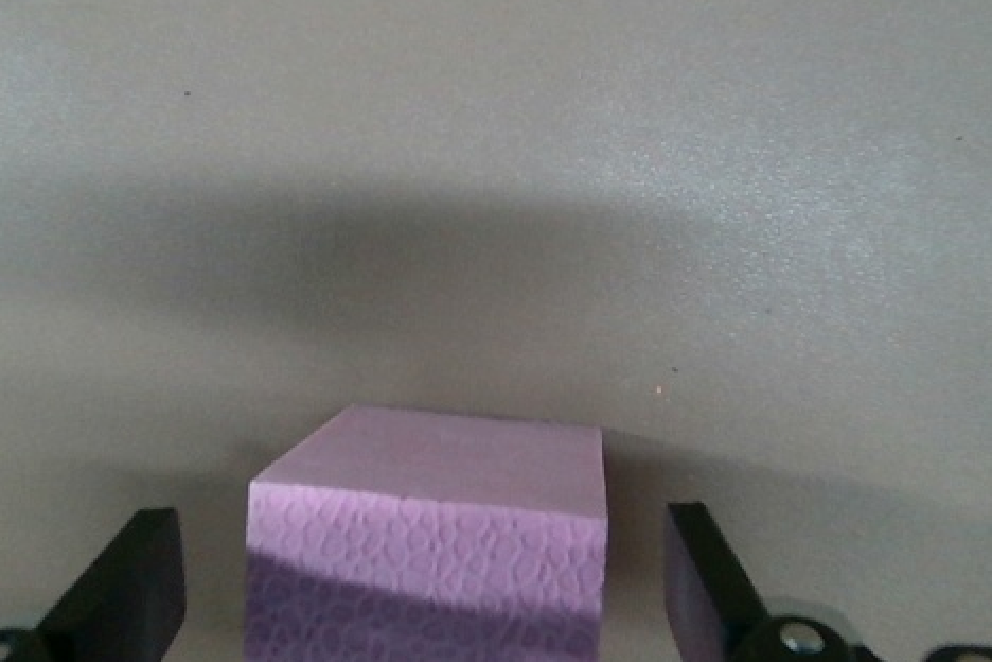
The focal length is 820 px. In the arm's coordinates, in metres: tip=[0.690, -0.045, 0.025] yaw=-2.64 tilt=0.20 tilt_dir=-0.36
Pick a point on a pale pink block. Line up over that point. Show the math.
Pale pink block: at (431, 565)
Where the gripper would land: (425, 516)
Error right in the image ≈ 0.005 m
Error up in the image ≈ 0.002 m
Image right, in the arm's axes = (cos(yaw), sin(yaw)) = (cos(-2.64), sin(-2.64)) = (-0.877, -0.481)
Image up, in the arm's axes = (-sin(yaw), cos(yaw)) = (0.481, -0.877)
Move = error right × image right + error up × image up = 0.005 × (-0.877, -0.481) + 0.002 × (0.481, -0.877) = (-0.003, -0.004) m
Target = tip + move = (0.690, -0.045) + (-0.003, -0.004) = (0.687, -0.049) m
Distance to move = √((-0.003)² + (-0.004)²) = 0.005 m
Lined up before moving (within 0.02 m)? 0.005 < 0.02, so yes
